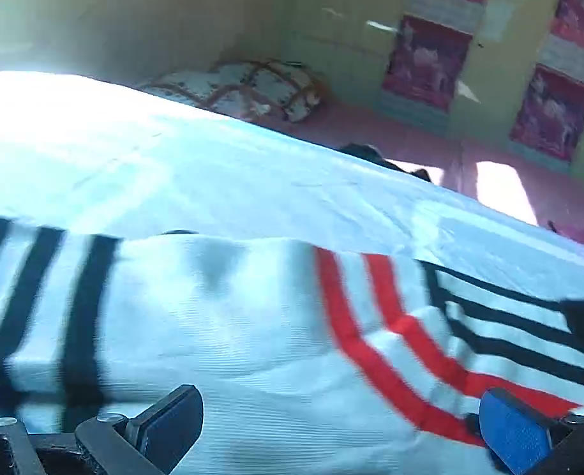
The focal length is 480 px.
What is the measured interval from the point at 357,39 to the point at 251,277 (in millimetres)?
2482

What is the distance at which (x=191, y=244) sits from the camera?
10.67 inches

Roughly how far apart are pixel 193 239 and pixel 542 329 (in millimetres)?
228

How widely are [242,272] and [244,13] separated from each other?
1.895 metres

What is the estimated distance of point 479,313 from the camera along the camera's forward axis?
0.913ft

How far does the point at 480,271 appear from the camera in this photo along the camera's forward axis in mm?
326

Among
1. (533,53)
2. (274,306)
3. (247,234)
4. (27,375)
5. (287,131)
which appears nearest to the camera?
(27,375)

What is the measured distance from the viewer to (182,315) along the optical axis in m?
0.213

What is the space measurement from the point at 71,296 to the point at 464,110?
2555 mm

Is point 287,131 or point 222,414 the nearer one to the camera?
point 222,414

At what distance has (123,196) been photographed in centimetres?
30.5

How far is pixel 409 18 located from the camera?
2315mm

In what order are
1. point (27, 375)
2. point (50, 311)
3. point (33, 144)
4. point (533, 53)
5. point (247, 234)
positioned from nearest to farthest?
1. point (27, 375)
2. point (50, 311)
3. point (247, 234)
4. point (33, 144)
5. point (533, 53)

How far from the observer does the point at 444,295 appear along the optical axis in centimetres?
28.4

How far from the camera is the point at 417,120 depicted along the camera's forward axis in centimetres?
253.6

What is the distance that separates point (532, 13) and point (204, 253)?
253.2 cm

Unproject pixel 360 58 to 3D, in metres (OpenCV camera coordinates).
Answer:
(0.358, -0.987, 2.487)

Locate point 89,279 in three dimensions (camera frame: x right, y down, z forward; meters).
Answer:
(-0.100, 0.019, 0.220)

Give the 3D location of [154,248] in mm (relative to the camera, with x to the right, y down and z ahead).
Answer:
(-76, 5, 257)

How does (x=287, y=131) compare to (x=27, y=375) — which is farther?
(x=287, y=131)

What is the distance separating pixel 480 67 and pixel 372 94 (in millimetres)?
617

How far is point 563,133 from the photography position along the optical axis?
229.7 centimetres

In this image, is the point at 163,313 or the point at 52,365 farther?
the point at 163,313
